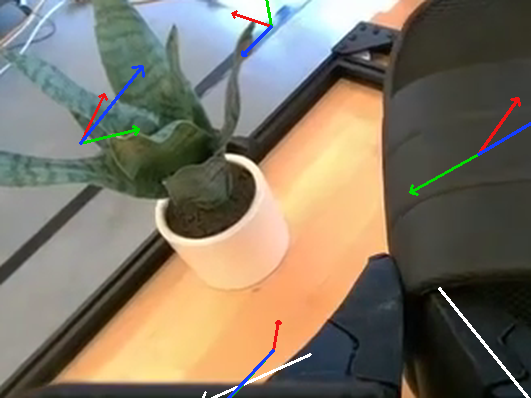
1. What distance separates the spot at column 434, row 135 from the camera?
I'd estimate 11.7 cm.
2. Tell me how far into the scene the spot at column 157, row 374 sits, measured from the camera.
Its depth is about 44.4 cm.
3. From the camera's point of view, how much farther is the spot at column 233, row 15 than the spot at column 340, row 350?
257.9 cm.
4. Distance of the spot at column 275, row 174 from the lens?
54.0 cm from the camera.
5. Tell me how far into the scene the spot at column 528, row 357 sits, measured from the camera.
I'd estimate 6.1 cm.
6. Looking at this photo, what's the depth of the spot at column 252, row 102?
The spot at column 252, row 102 sits about 217.9 cm away.
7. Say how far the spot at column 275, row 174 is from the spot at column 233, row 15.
About 229.0 cm apart.
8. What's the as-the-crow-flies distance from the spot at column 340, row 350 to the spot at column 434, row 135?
About 6.7 cm apart.
